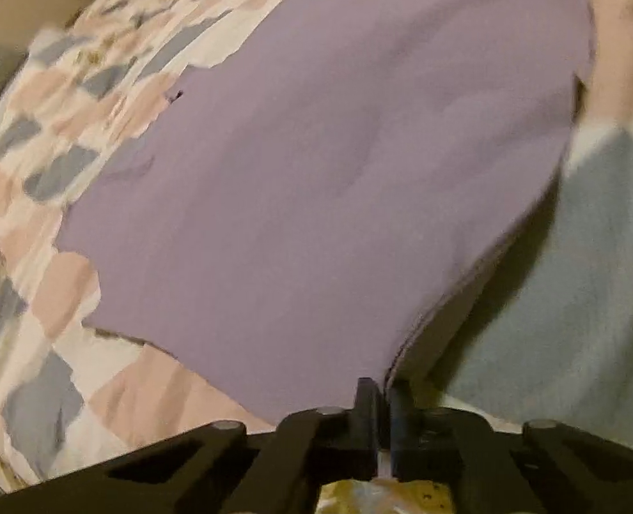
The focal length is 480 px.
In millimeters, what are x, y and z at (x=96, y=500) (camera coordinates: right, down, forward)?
(-38, 40, 65)

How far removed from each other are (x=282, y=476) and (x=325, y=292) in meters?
0.145

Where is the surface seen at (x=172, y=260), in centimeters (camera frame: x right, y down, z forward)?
(-10.3, 0.2, 32.6)

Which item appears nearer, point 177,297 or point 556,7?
point 556,7

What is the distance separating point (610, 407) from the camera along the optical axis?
5.09 inches

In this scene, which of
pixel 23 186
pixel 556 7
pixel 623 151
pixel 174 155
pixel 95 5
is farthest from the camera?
pixel 95 5

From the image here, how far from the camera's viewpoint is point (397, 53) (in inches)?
10.65

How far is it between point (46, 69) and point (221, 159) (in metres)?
0.916

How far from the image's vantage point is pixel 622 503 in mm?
53

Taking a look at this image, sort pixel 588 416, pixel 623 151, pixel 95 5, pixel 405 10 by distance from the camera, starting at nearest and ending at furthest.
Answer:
pixel 588 416, pixel 623 151, pixel 405 10, pixel 95 5

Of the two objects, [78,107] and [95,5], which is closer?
[78,107]

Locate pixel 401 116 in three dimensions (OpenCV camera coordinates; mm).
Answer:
(45, -77, 246)

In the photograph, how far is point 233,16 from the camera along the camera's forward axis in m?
0.615

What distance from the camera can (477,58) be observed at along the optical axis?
23.1cm

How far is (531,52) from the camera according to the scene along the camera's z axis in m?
0.210

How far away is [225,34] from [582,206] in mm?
567

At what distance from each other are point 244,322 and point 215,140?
7.14 inches

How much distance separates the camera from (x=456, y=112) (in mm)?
222

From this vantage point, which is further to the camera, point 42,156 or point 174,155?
point 42,156

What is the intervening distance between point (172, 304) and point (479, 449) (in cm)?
25.2

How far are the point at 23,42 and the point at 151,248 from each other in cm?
198.0

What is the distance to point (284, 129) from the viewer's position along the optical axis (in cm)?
30.4

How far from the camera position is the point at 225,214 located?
305 millimetres
